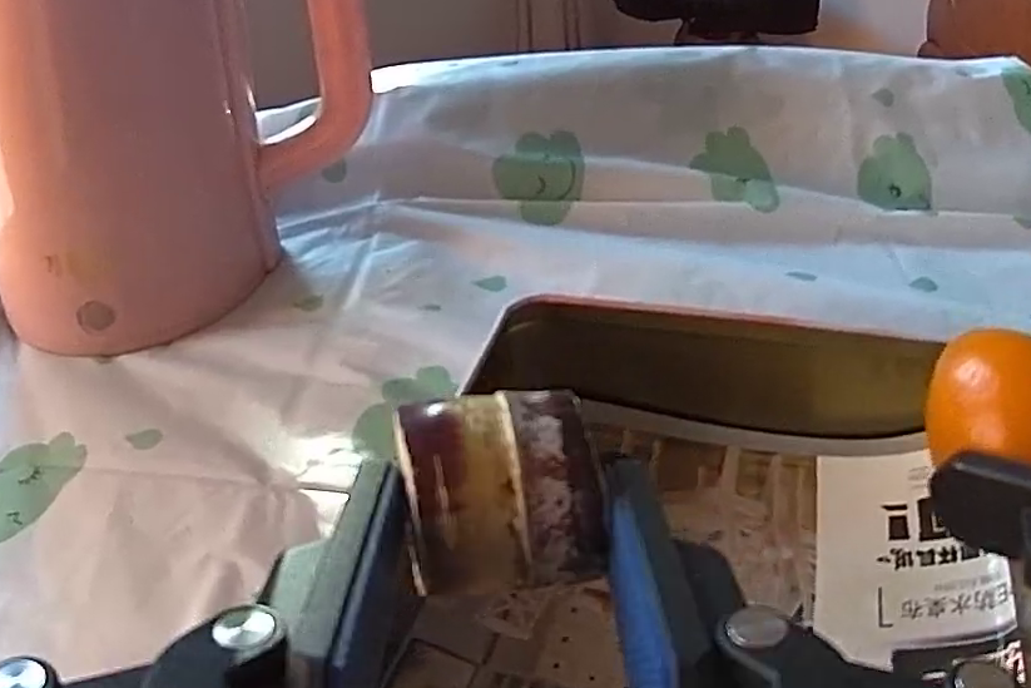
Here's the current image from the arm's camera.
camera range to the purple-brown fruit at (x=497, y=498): 10 cm
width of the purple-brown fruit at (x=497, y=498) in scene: 3 cm
